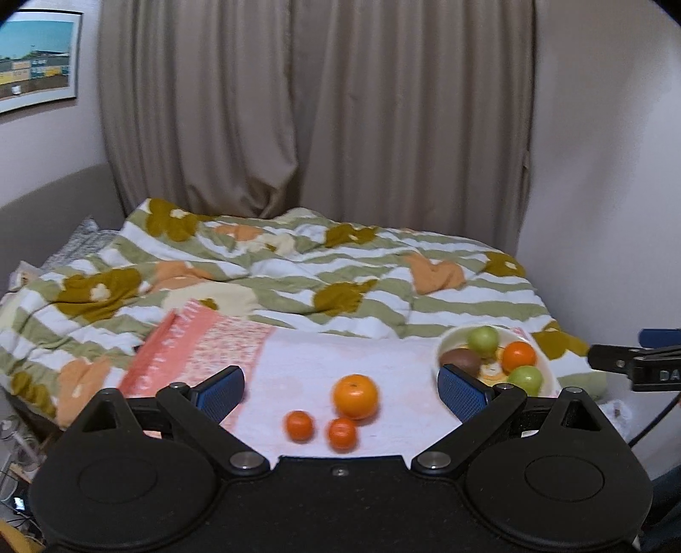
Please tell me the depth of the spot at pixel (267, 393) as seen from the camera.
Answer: 41.0 centimeters
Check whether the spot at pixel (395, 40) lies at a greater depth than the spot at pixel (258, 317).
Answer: Yes
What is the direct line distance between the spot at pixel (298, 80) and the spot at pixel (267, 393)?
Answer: 135.0 centimeters
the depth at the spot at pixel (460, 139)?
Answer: 127.3 centimeters
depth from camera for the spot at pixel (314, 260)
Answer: 112.7 centimeters
